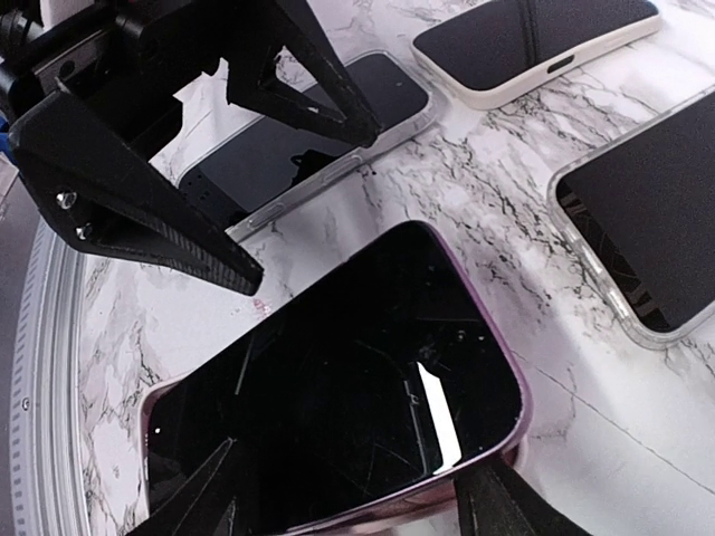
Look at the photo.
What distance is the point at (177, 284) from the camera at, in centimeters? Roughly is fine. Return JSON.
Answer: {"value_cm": 19}
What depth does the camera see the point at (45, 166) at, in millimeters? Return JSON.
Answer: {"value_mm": 73}
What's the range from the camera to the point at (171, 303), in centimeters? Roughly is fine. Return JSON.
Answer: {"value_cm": 19}
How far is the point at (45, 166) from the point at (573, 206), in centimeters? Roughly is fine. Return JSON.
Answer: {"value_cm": 16}
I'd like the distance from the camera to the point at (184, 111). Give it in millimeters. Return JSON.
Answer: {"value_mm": 286}
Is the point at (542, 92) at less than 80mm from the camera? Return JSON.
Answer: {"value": false}
